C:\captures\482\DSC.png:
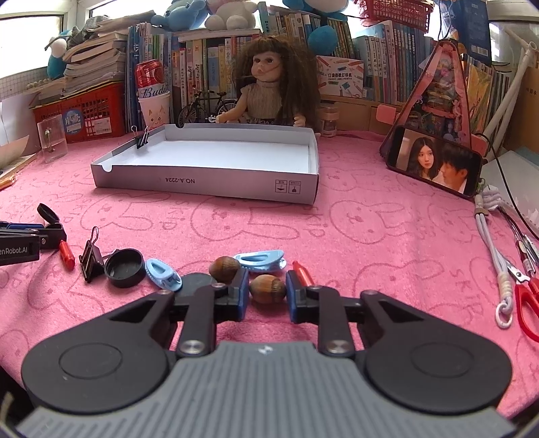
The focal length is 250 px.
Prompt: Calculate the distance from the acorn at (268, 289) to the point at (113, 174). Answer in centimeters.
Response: roughly 26.0 cm

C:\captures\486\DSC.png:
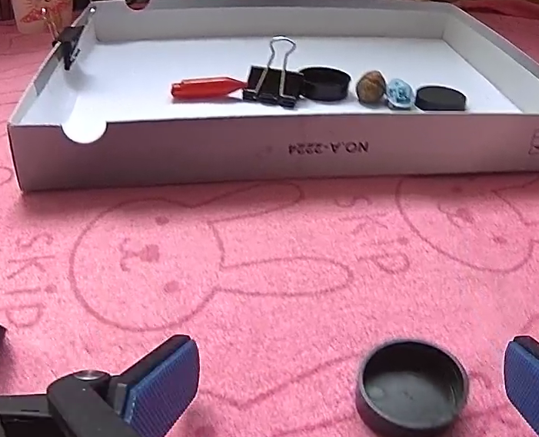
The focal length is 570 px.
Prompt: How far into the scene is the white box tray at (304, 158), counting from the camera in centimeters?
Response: roughly 26.0 cm

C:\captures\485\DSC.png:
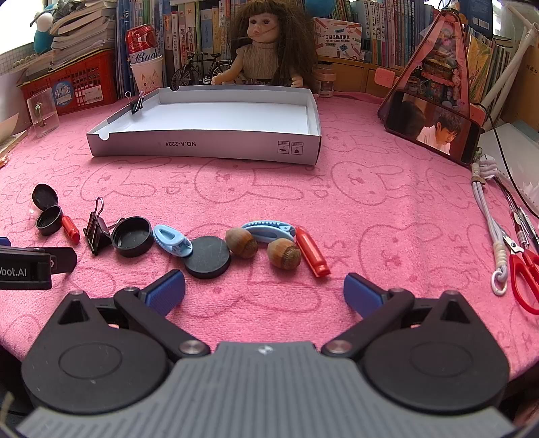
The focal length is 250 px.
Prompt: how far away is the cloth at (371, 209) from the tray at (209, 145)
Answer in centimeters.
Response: roughly 17.6 cm

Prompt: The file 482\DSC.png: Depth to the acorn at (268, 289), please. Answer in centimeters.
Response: roughly 13.8 cm

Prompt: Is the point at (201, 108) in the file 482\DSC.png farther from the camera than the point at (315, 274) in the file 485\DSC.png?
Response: yes

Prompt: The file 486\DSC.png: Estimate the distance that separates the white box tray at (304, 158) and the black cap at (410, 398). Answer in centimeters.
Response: roughly 13.0 cm

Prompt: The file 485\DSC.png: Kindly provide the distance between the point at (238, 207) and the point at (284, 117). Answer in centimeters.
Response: roughly 22.2 cm

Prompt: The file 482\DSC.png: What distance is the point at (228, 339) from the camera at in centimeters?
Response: roughly 13.4 cm

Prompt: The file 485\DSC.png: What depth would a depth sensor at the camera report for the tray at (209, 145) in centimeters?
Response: roughly 25.8 cm

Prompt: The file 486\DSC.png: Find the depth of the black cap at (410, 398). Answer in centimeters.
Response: roughly 16.2 cm

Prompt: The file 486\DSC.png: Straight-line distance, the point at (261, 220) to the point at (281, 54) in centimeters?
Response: roughly 20.6 cm

